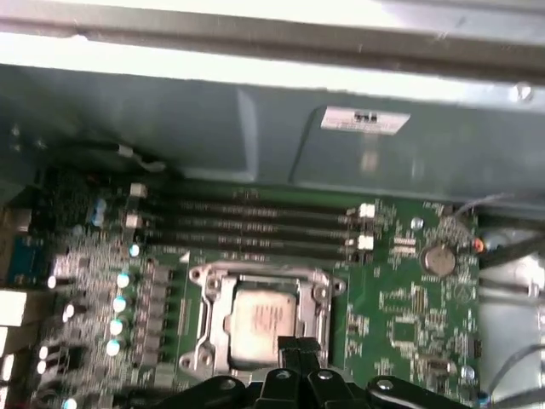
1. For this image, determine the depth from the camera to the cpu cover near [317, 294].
~0.22 m
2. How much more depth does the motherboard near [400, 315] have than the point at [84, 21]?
~0.14 m
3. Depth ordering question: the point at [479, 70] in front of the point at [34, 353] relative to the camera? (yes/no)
yes
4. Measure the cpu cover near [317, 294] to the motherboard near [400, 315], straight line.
~0.06 m
